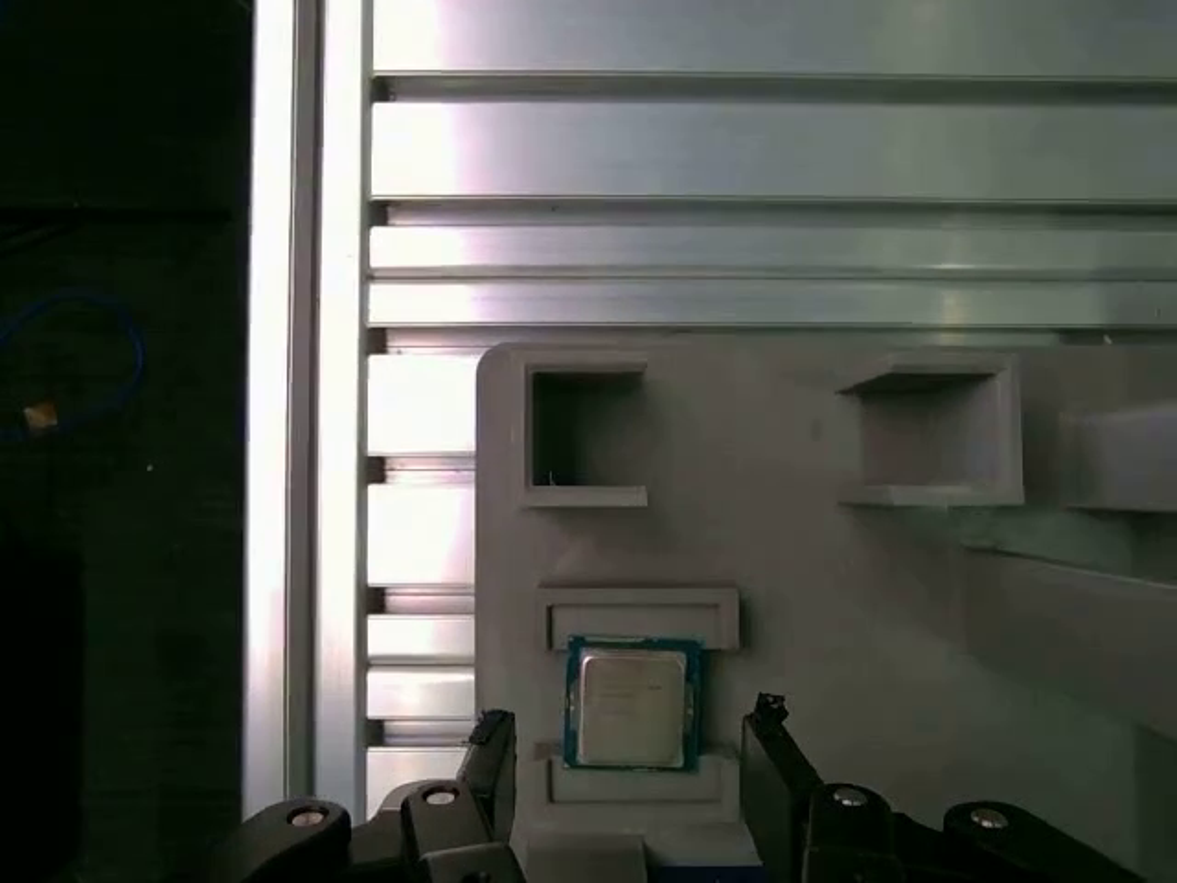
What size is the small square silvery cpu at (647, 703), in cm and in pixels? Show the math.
Real span ≈ 3.7 cm
Endpoints: (565, 701), (697, 705)
Apparent span = √((697 - 565)² + (705 - 701)²) = 132 px
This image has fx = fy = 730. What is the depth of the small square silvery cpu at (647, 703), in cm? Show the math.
Distance = focal length · real span / apparent span = 730 · 3.7 / 132 = 20.5 cm
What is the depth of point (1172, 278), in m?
0.229
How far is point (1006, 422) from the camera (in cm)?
18.1
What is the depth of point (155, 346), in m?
1.088
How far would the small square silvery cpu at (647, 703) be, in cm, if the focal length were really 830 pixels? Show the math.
Distance = focal length · real span / apparent span = 830 · 3.7 / 132 = 23.3 cm
